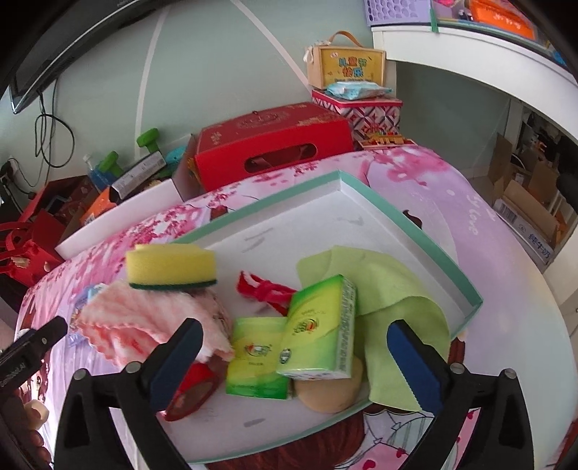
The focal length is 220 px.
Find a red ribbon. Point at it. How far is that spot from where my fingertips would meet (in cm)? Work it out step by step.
Where the fingertips would meet: at (294, 316), depth ≈ 12.9 cm
Red ribbon: at (264, 289), depth ≈ 18.2 cm
Ahead = object depth - fingertip depth = 18.2 - 12.9 = 5.3 cm
Right of the fingertips ≈ -2.5 cm
Down from the fingertips ≈ -0.8 cm
Straight-line distance = √(ahead² + right² + down²) = √(5.3² + (-2.5)² + (-0.8)²) = 5.9 cm
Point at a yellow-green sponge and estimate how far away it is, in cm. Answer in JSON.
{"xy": [170, 266], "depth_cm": 14.3}
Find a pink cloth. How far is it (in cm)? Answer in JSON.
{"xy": [145, 322], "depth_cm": 13.1}
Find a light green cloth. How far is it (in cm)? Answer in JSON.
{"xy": [394, 300], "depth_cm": 11.4}
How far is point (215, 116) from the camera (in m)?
0.53
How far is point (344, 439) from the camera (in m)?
0.12
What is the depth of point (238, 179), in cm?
41.9
